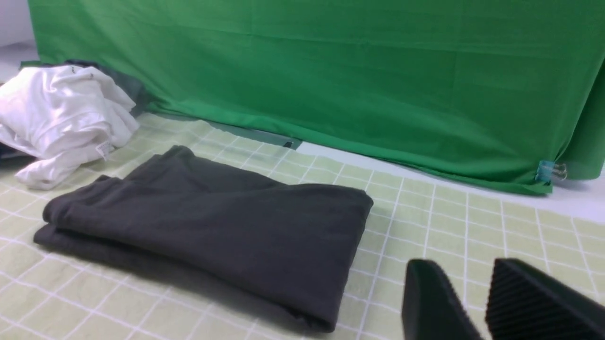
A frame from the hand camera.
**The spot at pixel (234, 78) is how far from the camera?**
76.9 centimetres

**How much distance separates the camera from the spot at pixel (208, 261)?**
43.0 centimetres

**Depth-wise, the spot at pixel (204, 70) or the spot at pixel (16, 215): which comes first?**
the spot at pixel (16, 215)

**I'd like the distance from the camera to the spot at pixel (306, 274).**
43.4 centimetres

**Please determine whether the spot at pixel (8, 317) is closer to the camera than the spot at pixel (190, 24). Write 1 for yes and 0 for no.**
1

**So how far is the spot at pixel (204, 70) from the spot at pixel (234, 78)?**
6.2 centimetres

